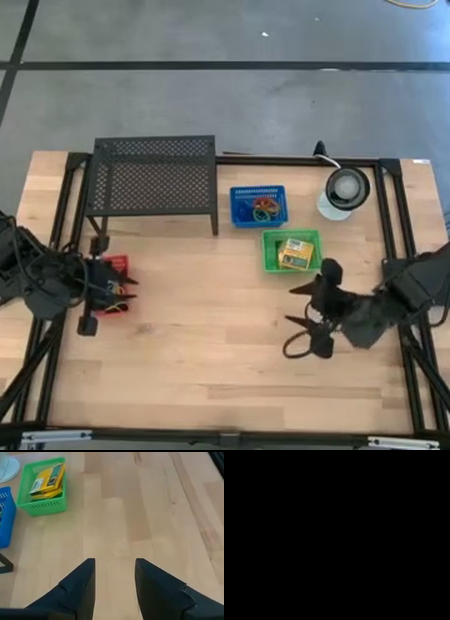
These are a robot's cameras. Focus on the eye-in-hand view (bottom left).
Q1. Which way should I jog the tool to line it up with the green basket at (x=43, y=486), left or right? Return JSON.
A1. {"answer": "left"}

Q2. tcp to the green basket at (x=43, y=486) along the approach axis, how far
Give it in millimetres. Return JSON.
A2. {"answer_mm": 412}

